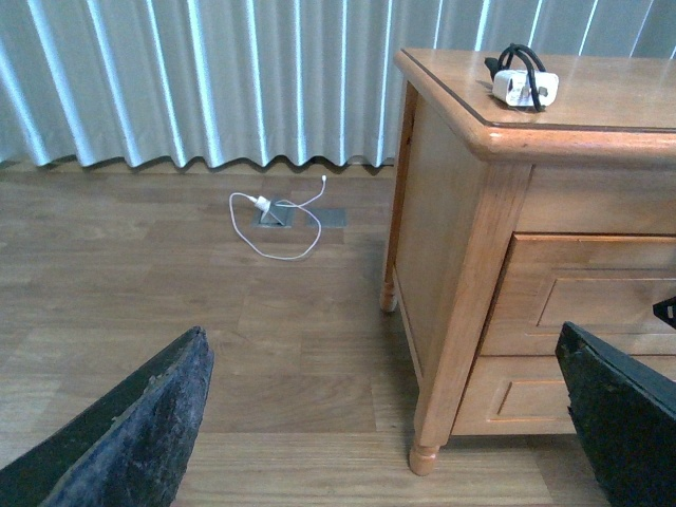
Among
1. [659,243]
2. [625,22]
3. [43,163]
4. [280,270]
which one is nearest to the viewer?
[659,243]

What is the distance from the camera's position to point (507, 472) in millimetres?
616

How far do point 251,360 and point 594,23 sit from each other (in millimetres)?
1356

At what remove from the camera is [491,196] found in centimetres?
33.6

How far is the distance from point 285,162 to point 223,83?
358mm

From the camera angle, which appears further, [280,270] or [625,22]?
[625,22]

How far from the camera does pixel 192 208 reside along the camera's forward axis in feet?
4.230

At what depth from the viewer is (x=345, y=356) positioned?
31.88 inches

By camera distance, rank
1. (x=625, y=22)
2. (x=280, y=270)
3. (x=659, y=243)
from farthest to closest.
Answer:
(x=625, y=22) → (x=280, y=270) → (x=659, y=243)

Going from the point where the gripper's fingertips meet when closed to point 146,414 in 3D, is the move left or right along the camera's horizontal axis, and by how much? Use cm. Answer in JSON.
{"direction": "left", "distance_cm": 4.2}

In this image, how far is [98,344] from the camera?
814mm

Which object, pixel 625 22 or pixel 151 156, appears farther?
pixel 151 156

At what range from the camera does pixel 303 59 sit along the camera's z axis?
1.349 meters

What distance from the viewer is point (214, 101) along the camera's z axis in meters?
1.415

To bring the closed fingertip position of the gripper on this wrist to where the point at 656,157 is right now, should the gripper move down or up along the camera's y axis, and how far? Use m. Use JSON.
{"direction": "up", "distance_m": 0.097}

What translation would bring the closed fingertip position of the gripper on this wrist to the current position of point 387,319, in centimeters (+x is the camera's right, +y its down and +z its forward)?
(9.6, 10.6, 80.2)

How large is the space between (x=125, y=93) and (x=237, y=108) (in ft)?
1.187

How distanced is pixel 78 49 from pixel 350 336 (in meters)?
1.231

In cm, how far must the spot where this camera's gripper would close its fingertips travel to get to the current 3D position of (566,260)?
34.0

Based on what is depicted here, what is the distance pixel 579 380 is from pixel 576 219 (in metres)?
0.307

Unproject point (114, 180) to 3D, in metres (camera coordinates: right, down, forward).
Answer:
(-0.768, -0.274, 1.439)

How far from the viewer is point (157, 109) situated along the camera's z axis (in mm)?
1404

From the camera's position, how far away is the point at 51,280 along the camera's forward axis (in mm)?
974

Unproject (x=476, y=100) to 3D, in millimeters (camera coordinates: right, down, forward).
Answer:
(118, -135, 355)

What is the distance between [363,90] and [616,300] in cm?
120.3

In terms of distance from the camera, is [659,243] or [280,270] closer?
[659,243]

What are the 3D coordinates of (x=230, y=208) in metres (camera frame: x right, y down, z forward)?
(-0.330, -0.158, 1.296)
